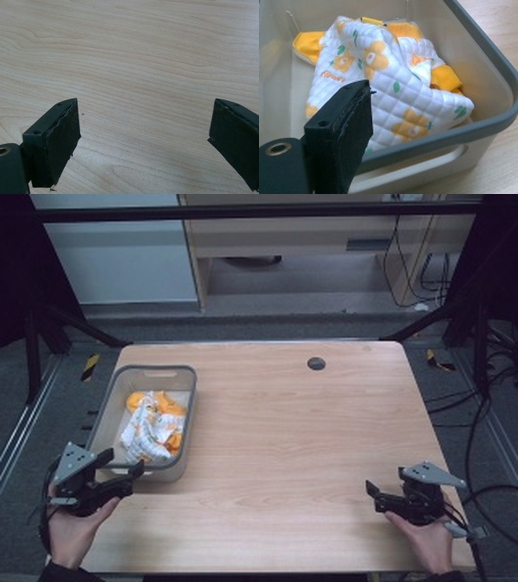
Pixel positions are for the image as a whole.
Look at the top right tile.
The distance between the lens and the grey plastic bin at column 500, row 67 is 18 centimetres.
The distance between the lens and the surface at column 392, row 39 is 20 centimetres.
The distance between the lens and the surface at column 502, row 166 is 22 centimetres.
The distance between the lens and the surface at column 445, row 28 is 26 centimetres.
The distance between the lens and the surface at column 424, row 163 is 17 centimetres.
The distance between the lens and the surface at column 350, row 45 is 24 centimetres.
